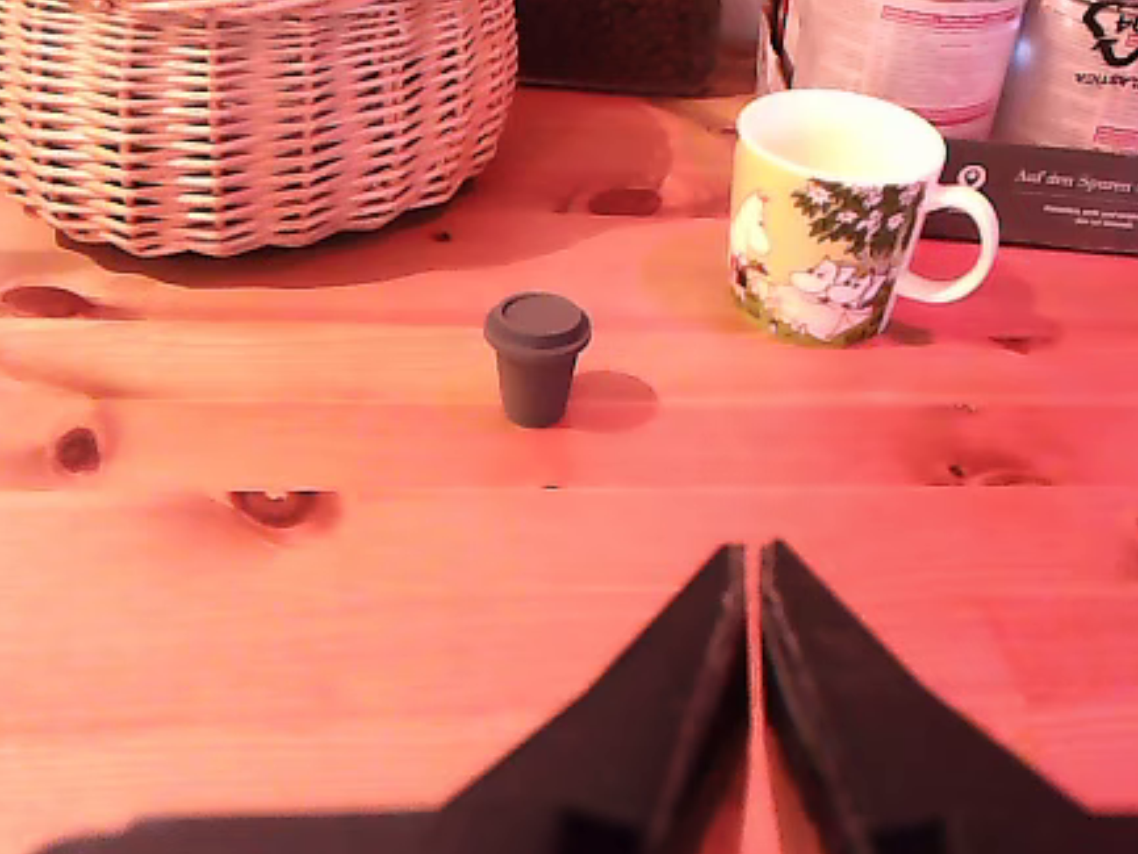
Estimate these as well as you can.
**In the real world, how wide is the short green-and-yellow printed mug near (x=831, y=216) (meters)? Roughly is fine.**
0.10 meters

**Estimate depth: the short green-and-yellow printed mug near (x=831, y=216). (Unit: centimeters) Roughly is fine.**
Around 44 centimeters.

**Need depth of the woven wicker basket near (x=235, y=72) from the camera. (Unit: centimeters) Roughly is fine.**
I'd estimate 42 centimeters.

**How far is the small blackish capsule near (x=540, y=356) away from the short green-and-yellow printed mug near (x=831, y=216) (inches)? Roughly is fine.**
About 5 inches.

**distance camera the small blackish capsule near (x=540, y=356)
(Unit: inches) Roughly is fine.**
Close to 15 inches.

